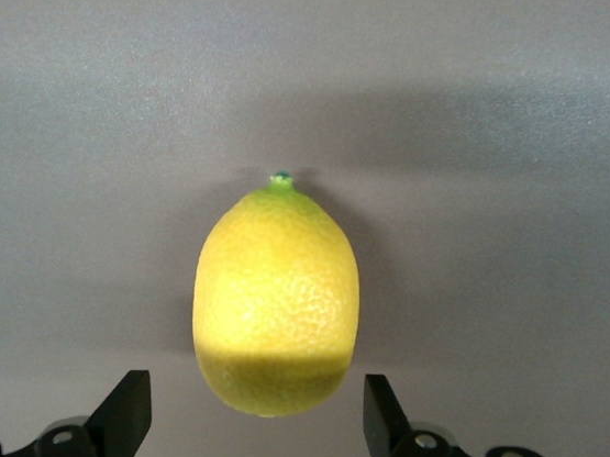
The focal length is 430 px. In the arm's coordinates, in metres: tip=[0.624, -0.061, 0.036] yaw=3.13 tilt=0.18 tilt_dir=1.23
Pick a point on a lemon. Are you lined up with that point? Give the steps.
Lemon: pixel (275, 294)
Spot straight below the gripper: (256, 399)
Error right in the image ≈ 0.009 m
Error up in the image ≈ 0.049 m
Image right, in the arm's axes = (cos(yaw), sin(yaw)) = (cos(3.13), sin(3.13)) = (-1.000, 0.012)
Image up, in the arm's axes = (-sin(yaw), cos(yaw)) = (-0.012, -1.000)
Move = error right · image right + error up · image up = 0.009 · (-1.000, 0.012) + 0.049 · (-0.012, -1.000) = (-0.010, -0.049) m
New position = tip + move = (0.624, -0.061) + (-0.010, -0.049) = (0.614, -0.110) m
Distance to move = √((-0.010)² + (-0.049)²) = 0.050 m
Lined up (within 0.02 m)? 0.050 ≥ 0.02, so no
